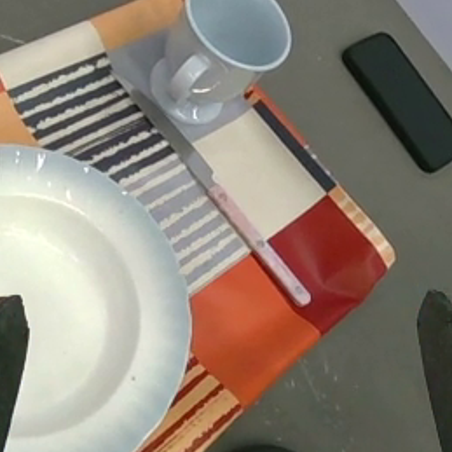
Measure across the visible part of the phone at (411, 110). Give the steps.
True size ≈ 15.2 cm
Endpoints: (361, 40), (450, 163)
Apparent size = √((450 − 361)² + (163 − 40)²) = 152 px
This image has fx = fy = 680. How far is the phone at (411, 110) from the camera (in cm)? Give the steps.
Depth = focal length × true size ÷ apparent size = 680 × 15.2 ÷ 152 = 68.0 cm
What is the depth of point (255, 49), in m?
0.521
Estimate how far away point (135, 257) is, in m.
0.445
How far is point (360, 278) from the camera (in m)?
0.551
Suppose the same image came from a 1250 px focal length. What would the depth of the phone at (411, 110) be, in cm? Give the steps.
Depth = focal length × true size ÷ apparent size = 1250 × 15.2 ÷ 152 = 125.0 cm
